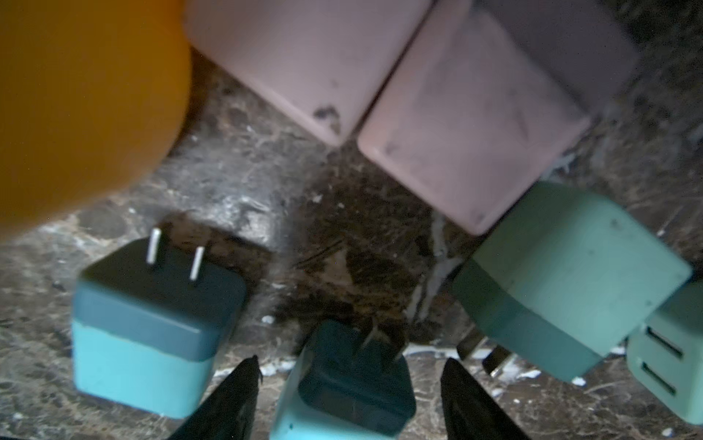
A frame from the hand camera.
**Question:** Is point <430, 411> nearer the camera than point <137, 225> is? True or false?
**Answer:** False

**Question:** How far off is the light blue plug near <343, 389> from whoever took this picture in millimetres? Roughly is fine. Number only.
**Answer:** 82

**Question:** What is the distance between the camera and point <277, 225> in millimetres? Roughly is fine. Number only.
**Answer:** 88

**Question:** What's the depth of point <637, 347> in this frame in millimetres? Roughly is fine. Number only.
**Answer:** 105

